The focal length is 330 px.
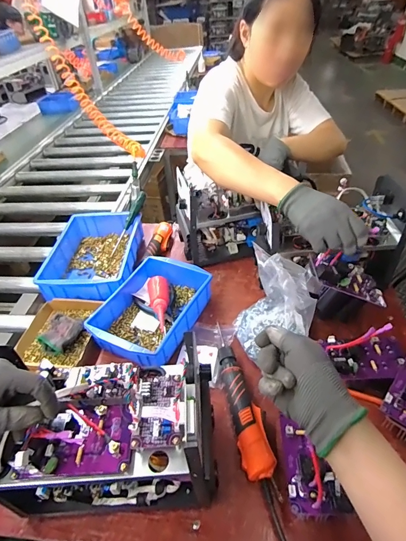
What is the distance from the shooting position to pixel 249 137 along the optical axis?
2.976 ft

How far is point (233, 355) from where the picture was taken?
646 millimetres

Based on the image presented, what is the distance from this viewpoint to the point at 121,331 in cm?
72.5

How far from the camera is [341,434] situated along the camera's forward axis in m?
0.319

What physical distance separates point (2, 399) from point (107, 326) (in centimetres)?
38.4

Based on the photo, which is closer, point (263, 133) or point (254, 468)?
point (254, 468)

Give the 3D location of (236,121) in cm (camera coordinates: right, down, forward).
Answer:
(8.7, -39.1, 87.7)

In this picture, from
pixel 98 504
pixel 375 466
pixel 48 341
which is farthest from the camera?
pixel 48 341

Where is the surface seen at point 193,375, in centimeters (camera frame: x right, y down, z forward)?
(-1.2, 13.9, 44.1)

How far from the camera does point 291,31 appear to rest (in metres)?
0.757

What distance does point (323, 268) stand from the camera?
1.867 feet

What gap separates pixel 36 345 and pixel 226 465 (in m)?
0.455

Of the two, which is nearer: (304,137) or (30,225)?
(304,137)

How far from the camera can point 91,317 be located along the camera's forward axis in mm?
685

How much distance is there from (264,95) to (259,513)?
969 mm

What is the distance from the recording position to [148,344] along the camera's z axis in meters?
0.700

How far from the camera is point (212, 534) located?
460 millimetres

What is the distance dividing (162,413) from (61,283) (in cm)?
51.5

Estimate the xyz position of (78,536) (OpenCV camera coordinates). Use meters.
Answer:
(-0.174, 0.372, 0.468)

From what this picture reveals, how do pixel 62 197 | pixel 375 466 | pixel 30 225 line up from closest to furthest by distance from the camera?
pixel 375 466
pixel 30 225
pixel 62 197

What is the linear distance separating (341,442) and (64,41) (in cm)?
281.4

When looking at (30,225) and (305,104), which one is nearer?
(305,104)

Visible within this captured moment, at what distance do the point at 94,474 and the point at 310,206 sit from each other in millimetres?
489
